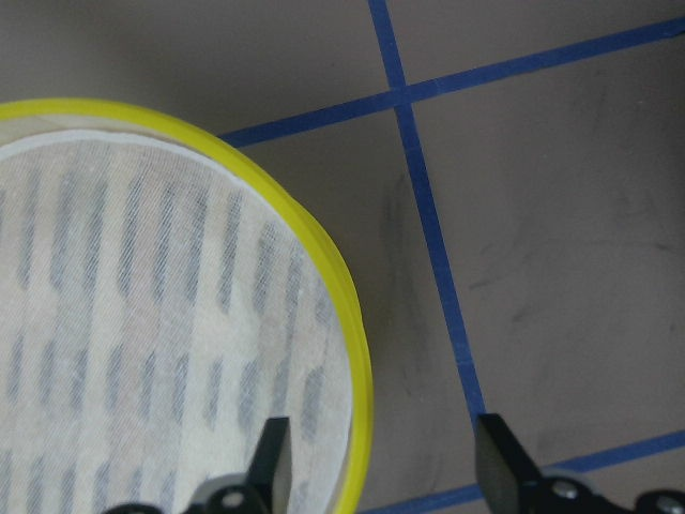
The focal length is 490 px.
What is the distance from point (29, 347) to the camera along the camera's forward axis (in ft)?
0.672

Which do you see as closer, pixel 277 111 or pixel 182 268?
pixel 182 268

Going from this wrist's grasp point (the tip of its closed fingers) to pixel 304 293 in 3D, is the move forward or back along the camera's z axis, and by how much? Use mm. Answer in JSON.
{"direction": "forward", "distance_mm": 38}

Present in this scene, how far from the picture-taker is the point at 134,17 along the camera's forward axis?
0.942ft

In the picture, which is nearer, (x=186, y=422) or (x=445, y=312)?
(x=186, y=422)

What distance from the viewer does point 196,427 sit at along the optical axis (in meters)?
0.205

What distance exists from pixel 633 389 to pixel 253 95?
11.16 inches

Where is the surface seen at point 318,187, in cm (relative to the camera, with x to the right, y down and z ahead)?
(-1.8, -3.9, 29.0)

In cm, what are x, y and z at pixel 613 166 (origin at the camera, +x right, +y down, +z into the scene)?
(15.6, -5.1, 29.0)

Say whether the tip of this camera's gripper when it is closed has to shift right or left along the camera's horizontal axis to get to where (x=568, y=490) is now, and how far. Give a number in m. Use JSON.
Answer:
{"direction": "right", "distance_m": 0.037}

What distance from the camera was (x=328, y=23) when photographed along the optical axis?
0.288 metres

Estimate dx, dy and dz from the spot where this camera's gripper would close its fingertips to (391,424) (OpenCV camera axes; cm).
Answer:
(1.4, 4.1, 13.3)

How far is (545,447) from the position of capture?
293 millimetres

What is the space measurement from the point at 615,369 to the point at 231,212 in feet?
0.792

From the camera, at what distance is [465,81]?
289mm

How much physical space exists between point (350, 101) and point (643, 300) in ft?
0.687

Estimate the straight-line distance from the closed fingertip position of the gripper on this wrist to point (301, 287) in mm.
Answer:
67

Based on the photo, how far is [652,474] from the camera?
0.294 meters

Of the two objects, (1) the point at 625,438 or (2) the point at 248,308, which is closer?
(2) the point at 248,308

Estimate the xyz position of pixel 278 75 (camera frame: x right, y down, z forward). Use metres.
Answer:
(-0.041, -0.104, 0.289)

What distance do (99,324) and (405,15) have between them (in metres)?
0.232

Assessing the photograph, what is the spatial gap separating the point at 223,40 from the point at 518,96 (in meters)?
0.176

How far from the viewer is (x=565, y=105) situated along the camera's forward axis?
0.290 metres

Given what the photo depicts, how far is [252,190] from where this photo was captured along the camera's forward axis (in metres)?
0.196

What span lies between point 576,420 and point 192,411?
221mm
